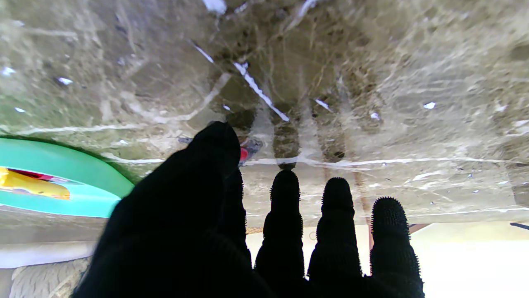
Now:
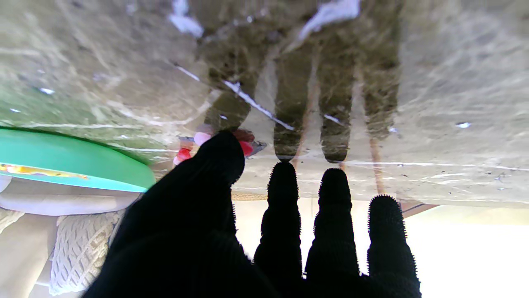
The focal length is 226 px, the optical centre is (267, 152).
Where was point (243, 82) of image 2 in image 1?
[250, 62]
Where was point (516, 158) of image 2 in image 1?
[479, 146]
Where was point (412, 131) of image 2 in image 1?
[390, 116]
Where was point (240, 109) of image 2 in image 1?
[243, 96]
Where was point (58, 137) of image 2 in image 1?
[52, 145]
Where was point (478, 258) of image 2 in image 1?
[470, 276]
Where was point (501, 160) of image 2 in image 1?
[468, 149]
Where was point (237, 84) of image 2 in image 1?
[245, 65]
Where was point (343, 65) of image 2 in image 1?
[331, 41]
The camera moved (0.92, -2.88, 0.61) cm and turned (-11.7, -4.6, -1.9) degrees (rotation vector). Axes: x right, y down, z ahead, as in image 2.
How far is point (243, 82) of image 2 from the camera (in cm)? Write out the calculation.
Match in image 1: (250, 62)
Lens distortion: small
With the camera's turn undone = (250, 62) rotated by (11.7, 4.6, 1.9) degrees = (271, 3)
Shift in y = 3 - 82 = -79 px
Pixels from centre = 3 - 152 = -149 px
Depth = (focal length * move down - pixels from centre * move ahead) / shift = (226 * (-2.88) - (-149) * 0.61) / (-79) = (-650.88 - (-90.89)) / (-79) = -559.99 / (-79) = 7.1 cm
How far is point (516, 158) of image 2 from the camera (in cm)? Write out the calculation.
Match in image 1: (479, 146)
Lens distortion: too large to triangulate
Depth ~ 11.5 cm
